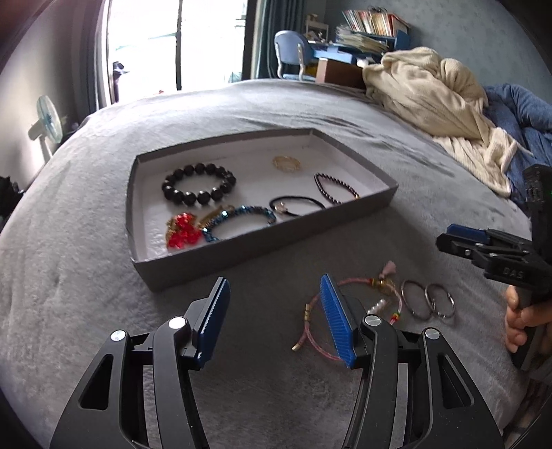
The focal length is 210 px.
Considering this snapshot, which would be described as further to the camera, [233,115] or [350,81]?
[350,81]

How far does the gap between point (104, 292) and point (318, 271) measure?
0.183 meters

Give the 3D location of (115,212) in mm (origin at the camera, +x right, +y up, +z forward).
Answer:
(-186, 18, 194)

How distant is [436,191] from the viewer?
0.317 m

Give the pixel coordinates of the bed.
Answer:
(69,221)

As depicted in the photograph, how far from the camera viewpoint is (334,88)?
92.3 centimetres

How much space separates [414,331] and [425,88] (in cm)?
103.2

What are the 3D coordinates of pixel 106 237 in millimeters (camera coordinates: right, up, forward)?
(-176, -9, 168)

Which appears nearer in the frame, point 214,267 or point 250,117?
point 214,267

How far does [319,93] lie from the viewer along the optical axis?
0.847 m

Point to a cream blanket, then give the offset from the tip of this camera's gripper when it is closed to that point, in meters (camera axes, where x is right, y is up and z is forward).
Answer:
[431, 96], offset (0.686, 0.616, 0.484)

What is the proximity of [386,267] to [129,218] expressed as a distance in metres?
0.232

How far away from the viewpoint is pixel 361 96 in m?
0.951

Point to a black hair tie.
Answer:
(296, 204)

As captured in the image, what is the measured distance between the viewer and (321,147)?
0.339 meters

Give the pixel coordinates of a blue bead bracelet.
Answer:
(241, 217)

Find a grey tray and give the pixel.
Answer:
(241,257)

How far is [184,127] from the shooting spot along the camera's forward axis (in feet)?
1.287

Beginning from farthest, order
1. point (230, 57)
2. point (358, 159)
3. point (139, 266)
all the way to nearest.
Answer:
point (230, 57) > point (358, 159) > point (139, 266)

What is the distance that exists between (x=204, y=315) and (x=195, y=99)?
2.466 feet

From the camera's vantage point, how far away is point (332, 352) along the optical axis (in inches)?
4.79

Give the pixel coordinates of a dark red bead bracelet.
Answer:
(336, 188)

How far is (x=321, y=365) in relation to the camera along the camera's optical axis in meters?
0.114
